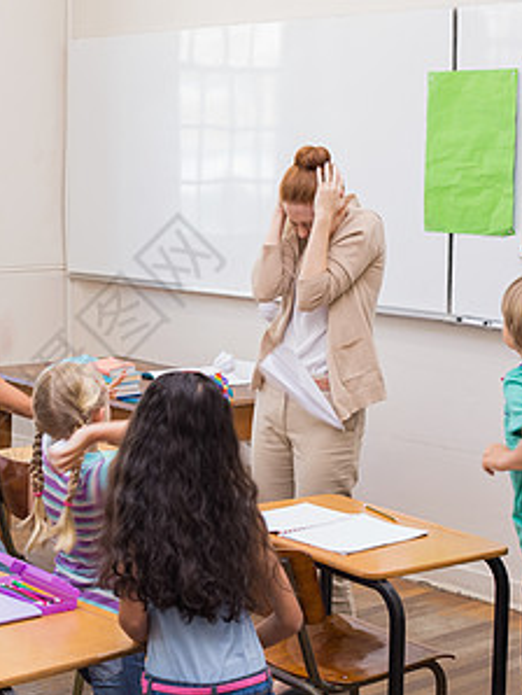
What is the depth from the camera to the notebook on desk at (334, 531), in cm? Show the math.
Edges: (263, 511), (418, 538)
True size across the line of sight ≈ 36.5 cm
Apparent size = √((418 - 263)² + (538 - 511)²) = 157 px
Focal length ≈ 1360 px
Distance = focal length · true size / apparent size = 1360 · 36.5 / 157 = 316.2 cm
